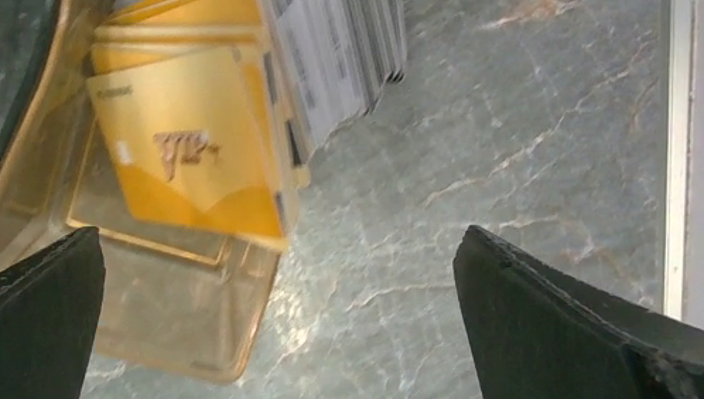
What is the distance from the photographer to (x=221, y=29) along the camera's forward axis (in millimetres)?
153

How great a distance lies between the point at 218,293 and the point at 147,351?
0.038 m

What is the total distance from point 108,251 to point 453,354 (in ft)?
0.487

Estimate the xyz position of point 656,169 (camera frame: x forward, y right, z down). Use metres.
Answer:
(0.259, 0.122, -0.013)

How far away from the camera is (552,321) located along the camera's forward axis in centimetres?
10.1

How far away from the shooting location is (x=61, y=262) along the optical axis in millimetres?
115

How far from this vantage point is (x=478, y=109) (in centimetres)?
23.9

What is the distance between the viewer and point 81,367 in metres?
0.127

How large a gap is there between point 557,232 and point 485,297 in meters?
0.139

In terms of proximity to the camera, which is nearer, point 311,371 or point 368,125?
point 368,125

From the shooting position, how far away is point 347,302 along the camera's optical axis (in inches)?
9.91

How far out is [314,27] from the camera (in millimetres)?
151

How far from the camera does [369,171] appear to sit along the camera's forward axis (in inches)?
9.36

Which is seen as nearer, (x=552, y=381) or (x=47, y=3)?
(x=552, y=381)

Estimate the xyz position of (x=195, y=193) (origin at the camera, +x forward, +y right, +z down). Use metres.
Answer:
(0.185, -0.048, -0.002)

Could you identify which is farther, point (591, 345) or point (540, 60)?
point (540, 60)

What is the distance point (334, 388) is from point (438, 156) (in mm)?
107

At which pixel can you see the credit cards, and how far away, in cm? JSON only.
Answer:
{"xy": [205, 146], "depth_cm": 17.3}
